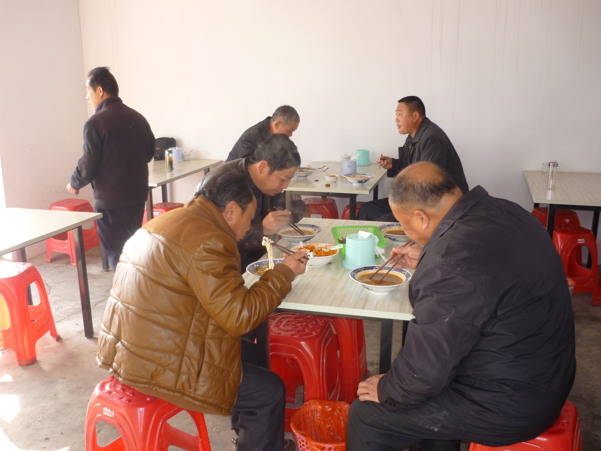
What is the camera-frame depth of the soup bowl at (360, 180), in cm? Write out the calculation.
Edges: (343, 175), (373, 175)
True size across the line of sight ≈ 22.4 cm
Size in pixels = 373 - 343 = 30 px
Focal length ≈ 570 px
Distance from the camera = focal length × true size / size in pixels = 570 × 22.4 / 30 = 425.6 cm
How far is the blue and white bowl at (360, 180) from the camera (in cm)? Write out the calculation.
Edges: (342, 175), (374, 175)
True size across the line of sight ≈ 22.6 cm
Size in pixels = 374 - 342 = 32 px
Distance from the camera = focal length × true size / size in pixels = 570 × 22.6 / 32 = 402.6 cm
